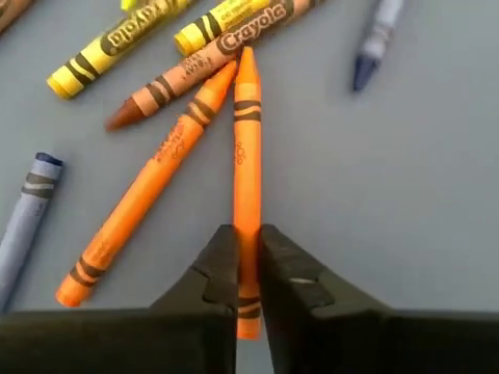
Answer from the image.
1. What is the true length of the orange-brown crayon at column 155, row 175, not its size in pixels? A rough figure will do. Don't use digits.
nine centimetres
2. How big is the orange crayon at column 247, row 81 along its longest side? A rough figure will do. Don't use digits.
nine centimetres
